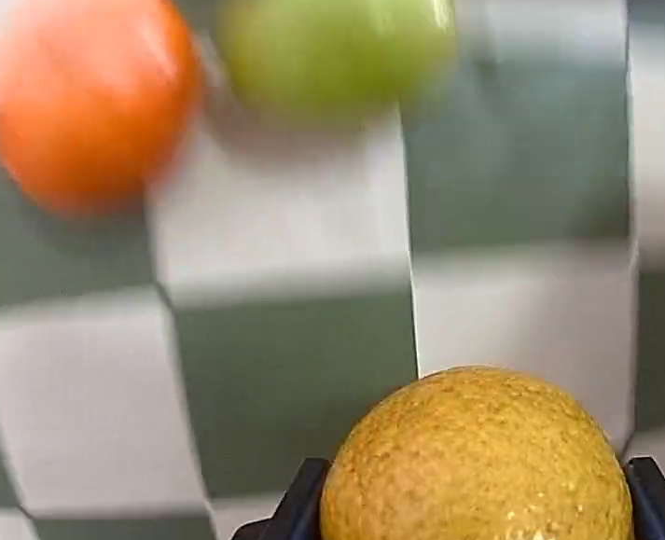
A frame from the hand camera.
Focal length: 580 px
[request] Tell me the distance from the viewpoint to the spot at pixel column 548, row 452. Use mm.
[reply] About 84 mm
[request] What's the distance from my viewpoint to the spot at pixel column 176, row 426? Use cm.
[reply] About 18.6 cm
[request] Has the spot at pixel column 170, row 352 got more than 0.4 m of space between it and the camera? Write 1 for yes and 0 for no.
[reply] 0
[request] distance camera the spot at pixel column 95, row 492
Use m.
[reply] About 0.189 m
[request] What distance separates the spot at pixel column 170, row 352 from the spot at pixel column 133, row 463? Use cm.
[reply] About 4.5 cm
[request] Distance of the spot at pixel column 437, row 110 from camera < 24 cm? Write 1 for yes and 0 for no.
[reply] 1
